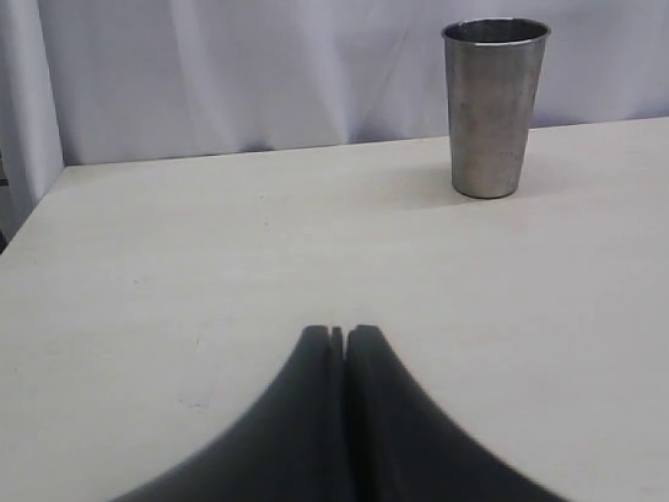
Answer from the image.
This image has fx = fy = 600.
Find the distance between the surface at column 85, row 371 and the surface at column 224, row 428. Answer in cm. Answer in a sentence.
Answer:
Between the surface at column 85, row 371 and the surface at column 224, row 428, the distance is 11.2 centimeters.
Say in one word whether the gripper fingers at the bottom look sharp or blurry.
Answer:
Blurry
As seen in the photo, which lies farther from the camera: the cup at column 494, row 106 or the surface at column 454, row 430? Answer in a sentence.
Answer:
Of the pair the cup at column 494, row 106 and the surface at column 454, row 430, the one farther out is the cup at column 494, row 106.
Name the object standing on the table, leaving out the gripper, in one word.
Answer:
Cup
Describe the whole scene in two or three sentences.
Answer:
A shiny grey metal cup stands near the back right of a pale, mostly empty tabletop. Behind the table hangs a light-coloured, slightly wrinkled sheet. The dark fingers of a gripper reach in from the bottom of the view.
